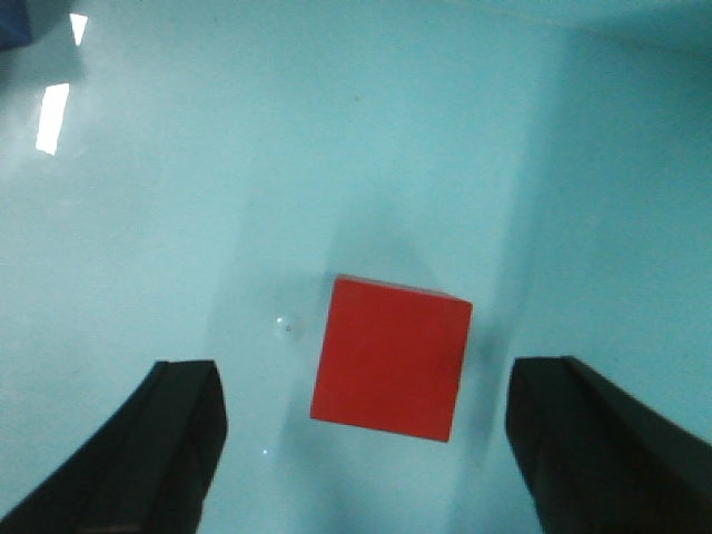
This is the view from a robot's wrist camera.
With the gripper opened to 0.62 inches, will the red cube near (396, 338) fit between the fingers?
no
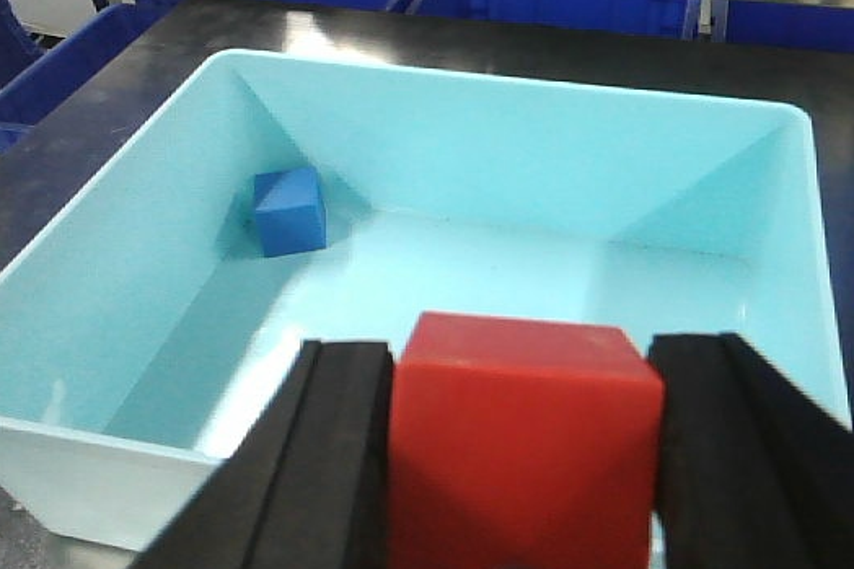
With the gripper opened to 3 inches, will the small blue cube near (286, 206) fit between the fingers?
yes
